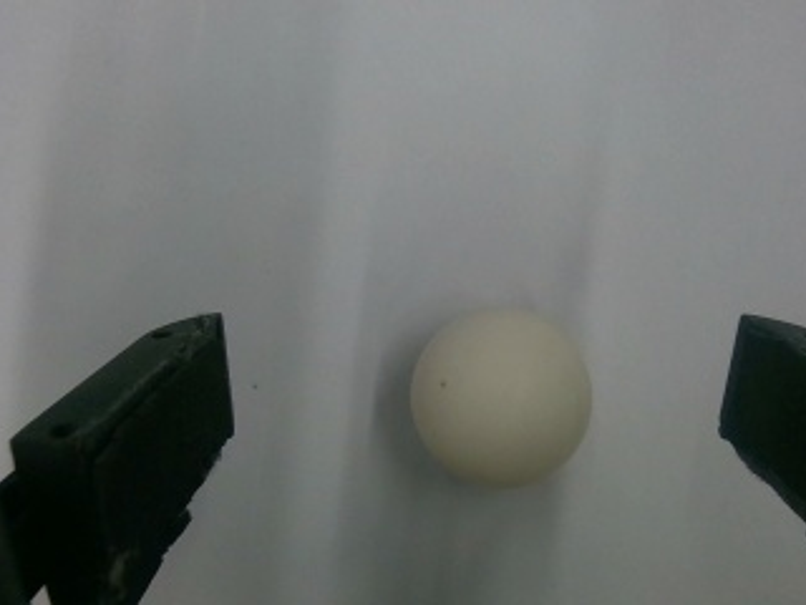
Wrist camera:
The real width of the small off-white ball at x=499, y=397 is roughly 38 mm.
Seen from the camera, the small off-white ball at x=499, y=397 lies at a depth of 109 mm.
